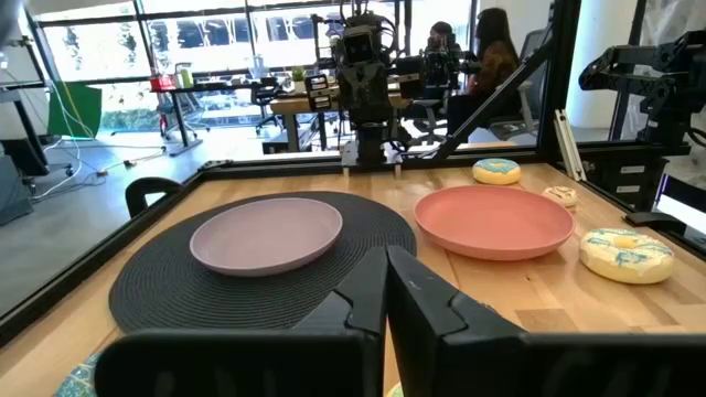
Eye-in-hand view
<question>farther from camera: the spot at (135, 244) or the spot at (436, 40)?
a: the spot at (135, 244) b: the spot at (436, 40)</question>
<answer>b</answer>
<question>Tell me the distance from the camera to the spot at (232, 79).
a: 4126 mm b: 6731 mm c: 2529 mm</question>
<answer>a</answer>
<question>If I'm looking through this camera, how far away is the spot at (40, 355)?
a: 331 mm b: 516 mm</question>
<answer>a</answer>
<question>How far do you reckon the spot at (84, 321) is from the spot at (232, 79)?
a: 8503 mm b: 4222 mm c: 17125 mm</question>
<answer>b</answer>
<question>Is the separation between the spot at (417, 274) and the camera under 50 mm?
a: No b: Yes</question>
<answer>a</answer>
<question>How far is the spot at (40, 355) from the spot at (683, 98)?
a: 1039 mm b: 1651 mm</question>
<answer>a</answer>
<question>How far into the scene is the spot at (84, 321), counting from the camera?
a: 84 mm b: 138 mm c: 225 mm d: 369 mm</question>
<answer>d</answer>
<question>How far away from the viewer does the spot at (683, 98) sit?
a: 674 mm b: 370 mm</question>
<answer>a</answer>
